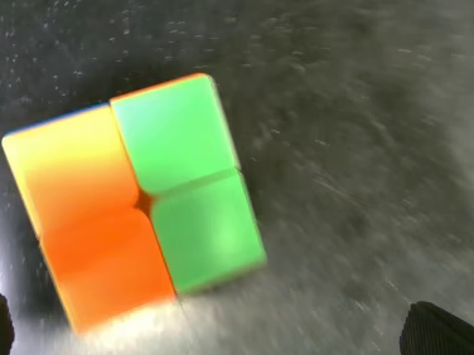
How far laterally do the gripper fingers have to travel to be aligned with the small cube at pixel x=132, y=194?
Left by 2.2 cm.

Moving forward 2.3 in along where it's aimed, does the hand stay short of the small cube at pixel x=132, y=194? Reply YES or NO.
NO.

